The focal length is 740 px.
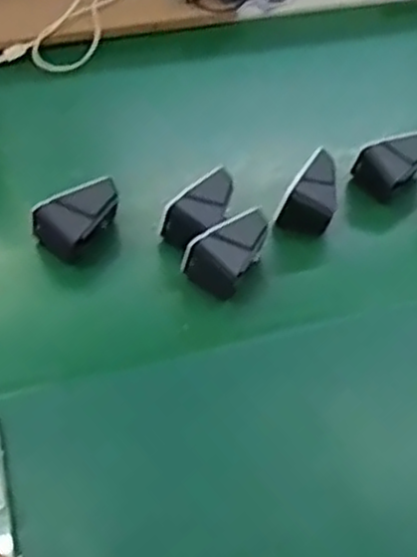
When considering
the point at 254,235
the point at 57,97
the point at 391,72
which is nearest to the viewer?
the point at 254,235

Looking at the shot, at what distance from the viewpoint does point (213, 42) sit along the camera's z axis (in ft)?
2.478

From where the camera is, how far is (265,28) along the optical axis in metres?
0.770

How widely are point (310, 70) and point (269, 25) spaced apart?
6.5cm

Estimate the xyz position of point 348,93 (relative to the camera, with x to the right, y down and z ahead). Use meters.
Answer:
(0.158, -0.209, 0.818)

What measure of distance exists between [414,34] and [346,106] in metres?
0.110

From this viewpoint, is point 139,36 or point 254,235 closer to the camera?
point 254,235

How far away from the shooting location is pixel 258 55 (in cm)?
76.3

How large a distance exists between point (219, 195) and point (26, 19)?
0.304m

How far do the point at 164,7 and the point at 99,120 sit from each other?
0.144m

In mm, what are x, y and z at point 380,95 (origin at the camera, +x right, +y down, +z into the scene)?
(199, -212, 838)

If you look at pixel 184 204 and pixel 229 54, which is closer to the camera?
pixel 184 204

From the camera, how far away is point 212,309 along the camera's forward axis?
54.7 cm

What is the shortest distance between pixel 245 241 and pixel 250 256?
1.3cm

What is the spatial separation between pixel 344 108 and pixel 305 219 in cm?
29.7

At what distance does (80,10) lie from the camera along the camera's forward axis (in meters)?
0.738

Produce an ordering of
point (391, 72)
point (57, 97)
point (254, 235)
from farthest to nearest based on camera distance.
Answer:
point (391, 72)
point (57, 97)
point (254, 235)

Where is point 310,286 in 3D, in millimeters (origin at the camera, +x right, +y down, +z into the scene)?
(79, 6, 567)

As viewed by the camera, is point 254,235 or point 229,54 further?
point 229,54

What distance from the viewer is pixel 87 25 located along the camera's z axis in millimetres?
736

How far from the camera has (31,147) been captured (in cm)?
69.5

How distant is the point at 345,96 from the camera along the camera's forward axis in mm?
819

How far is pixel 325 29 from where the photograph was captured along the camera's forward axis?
0.783 metres
